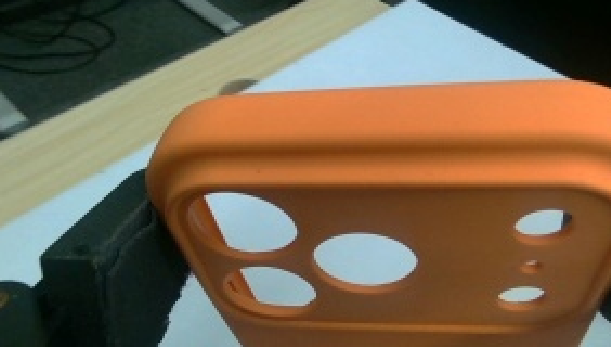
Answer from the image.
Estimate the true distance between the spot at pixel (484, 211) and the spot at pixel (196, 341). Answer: 0.243m.
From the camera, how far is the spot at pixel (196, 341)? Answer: 0.272m.
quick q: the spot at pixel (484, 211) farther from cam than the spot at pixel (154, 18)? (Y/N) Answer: N.
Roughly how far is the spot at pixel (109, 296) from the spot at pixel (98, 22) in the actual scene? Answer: 1.759m.
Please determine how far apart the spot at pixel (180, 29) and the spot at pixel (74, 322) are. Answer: 1.685m.
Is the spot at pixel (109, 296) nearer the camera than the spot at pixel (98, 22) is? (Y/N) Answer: Y.
